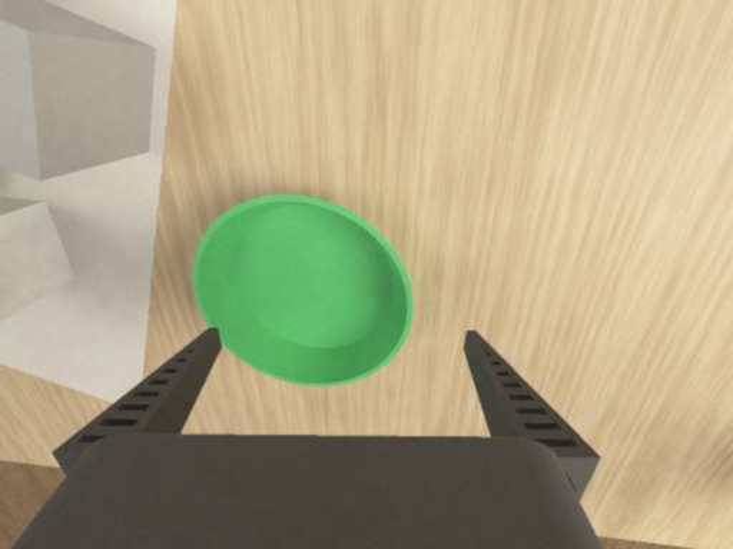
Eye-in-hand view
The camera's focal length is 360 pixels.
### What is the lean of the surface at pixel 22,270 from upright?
0°

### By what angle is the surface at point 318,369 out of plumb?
21°

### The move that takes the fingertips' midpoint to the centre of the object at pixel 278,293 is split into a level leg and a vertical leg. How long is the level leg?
0.05m

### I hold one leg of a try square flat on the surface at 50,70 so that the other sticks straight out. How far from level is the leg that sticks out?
0°

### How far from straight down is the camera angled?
29°

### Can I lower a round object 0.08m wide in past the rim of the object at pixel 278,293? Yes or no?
yes

